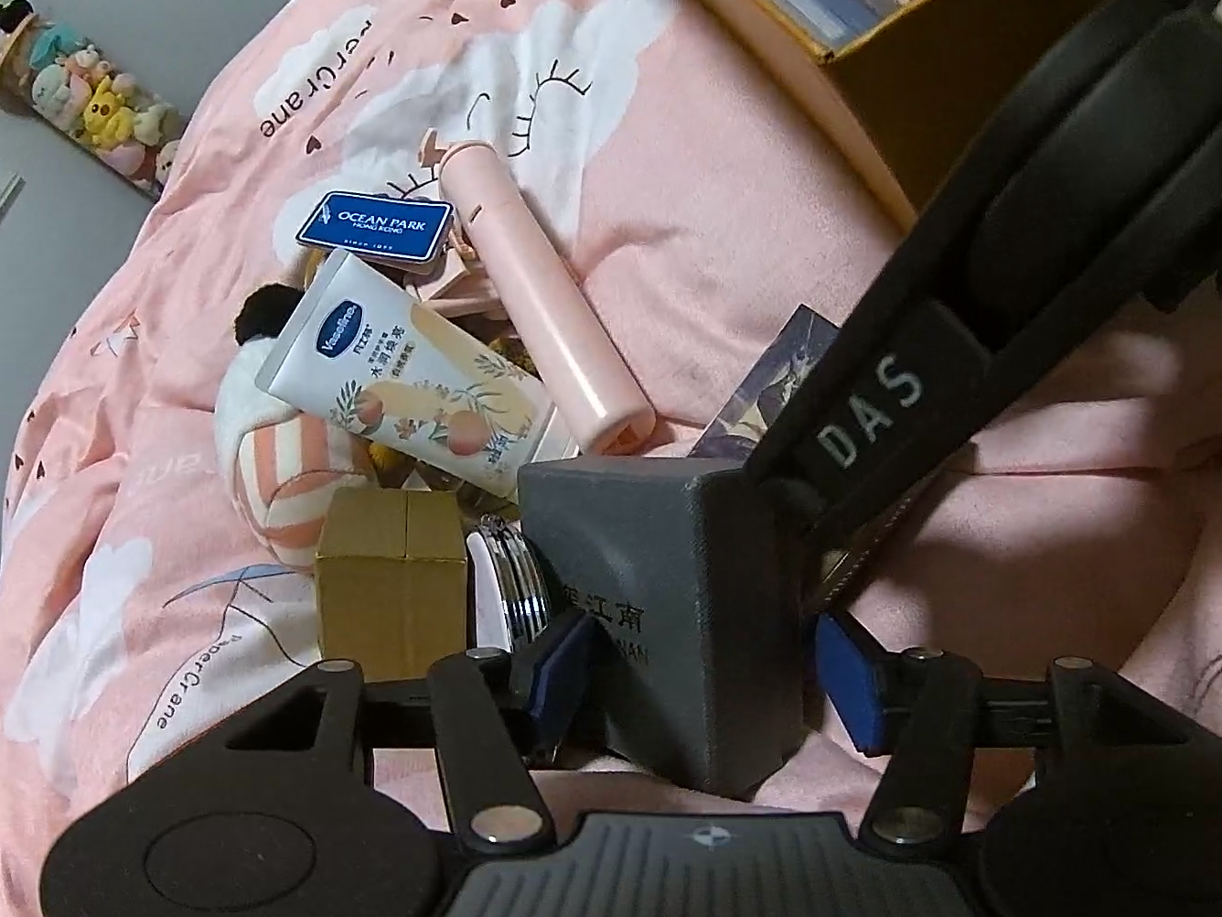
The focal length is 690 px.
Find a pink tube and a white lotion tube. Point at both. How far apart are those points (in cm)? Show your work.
Pink tube: at (586, 378), depth ≈ 22.4 cm
White lotion tube: at (363, 357), depth ≈ 20.9 cm
Difference across the image ≈ 7.6 cm
Depth difference = 22.4 − 20.9 = 1.5 cm
Distance = √(difference across the image² + depth difference²) = √(7.6² + 1.5²) = 7.7 cm
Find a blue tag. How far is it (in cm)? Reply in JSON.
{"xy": [398, 233], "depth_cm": 24.5}
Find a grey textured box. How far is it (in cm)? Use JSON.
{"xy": [672, 552], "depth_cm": 12.9}
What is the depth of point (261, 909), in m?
0.041
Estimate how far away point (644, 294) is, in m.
0.244
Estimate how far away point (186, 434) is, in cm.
28.0
